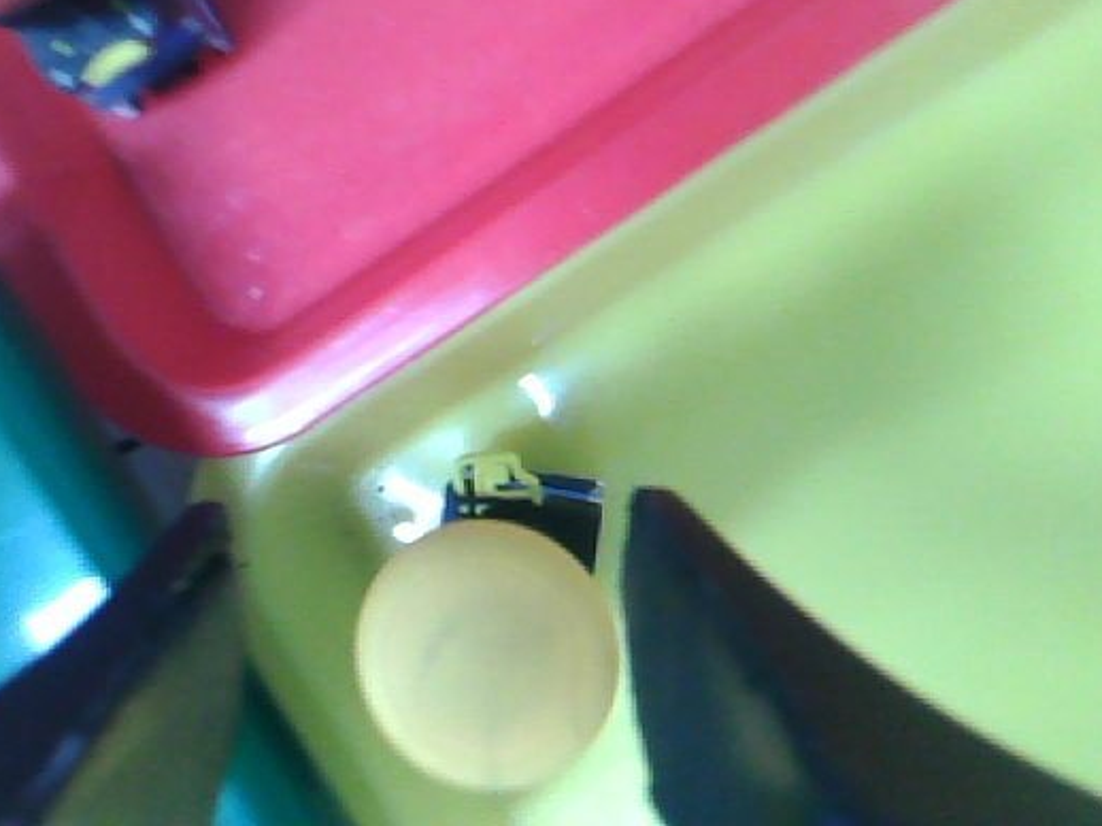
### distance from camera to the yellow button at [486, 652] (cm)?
15.0 cm

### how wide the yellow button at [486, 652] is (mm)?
38 mm

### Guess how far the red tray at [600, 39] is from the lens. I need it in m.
0.218 m

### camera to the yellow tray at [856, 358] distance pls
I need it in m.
0.210 m

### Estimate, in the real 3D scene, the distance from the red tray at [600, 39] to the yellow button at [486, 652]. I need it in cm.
12.7 cm

